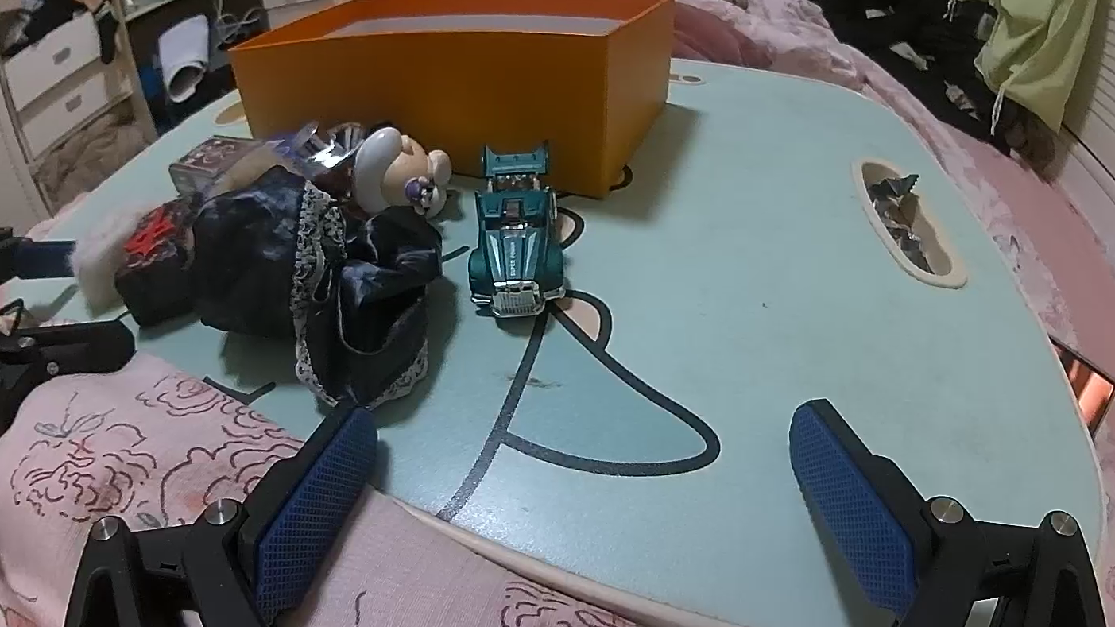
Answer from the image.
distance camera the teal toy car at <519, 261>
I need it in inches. 5.4 in
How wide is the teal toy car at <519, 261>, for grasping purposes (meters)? 0.023 m
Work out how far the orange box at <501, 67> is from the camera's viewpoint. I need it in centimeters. 17.5 cm
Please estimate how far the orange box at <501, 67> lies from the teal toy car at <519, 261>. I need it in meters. 0.084 m
